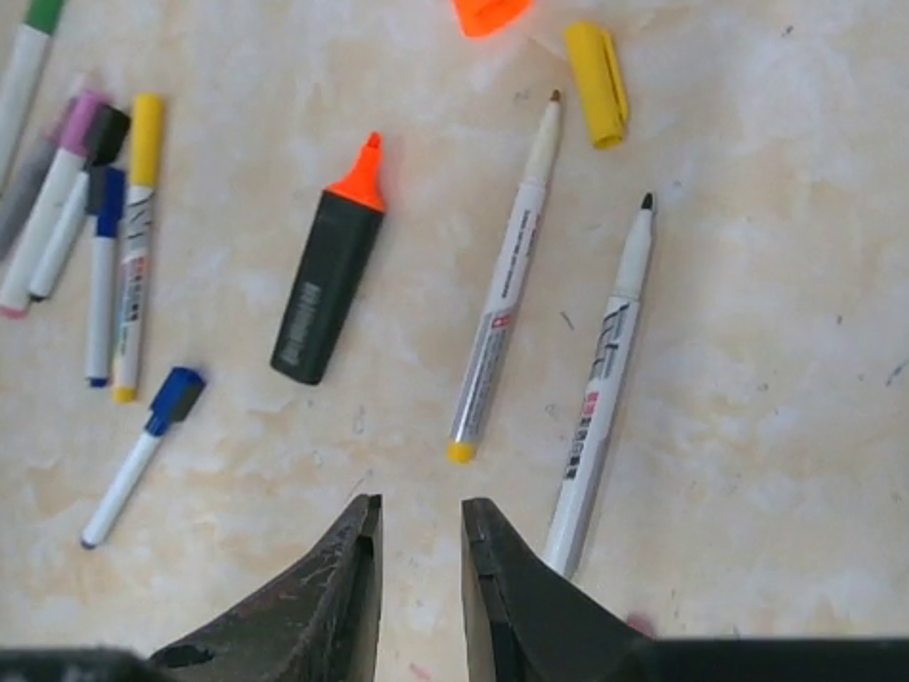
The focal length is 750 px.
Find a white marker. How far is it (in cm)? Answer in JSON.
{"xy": [506, 290], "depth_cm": 26.0}
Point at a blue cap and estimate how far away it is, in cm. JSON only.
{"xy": [182, 386], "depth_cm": 32.2}
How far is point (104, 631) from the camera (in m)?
0.358
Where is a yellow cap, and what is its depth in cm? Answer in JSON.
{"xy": [590, 45], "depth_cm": 24.7}
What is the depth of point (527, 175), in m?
0.259
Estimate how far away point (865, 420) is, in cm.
21.8
